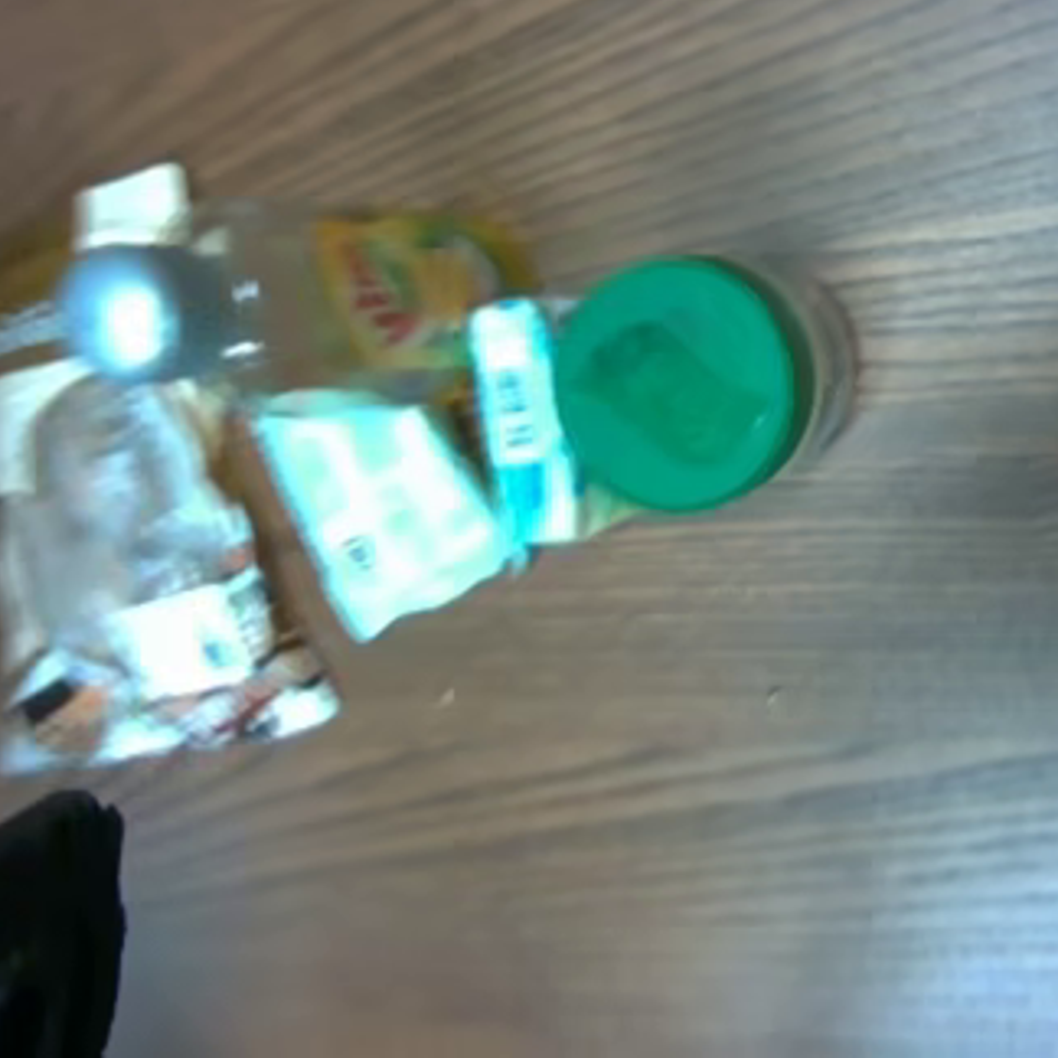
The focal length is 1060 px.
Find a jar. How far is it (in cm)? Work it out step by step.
Pixel: (703, 351)
Opposite edges: (705, 259), (705, 511)
Size in the image = 511 - 259 = 252 px
Actual size ~ 6.3 cm
Distance from the camera = focal length * actual size / size in the image = 1060 * 6.3 / 252 = 26.5 cm
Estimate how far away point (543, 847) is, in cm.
40.4
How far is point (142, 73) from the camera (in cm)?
41.8
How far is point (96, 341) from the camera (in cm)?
22.7
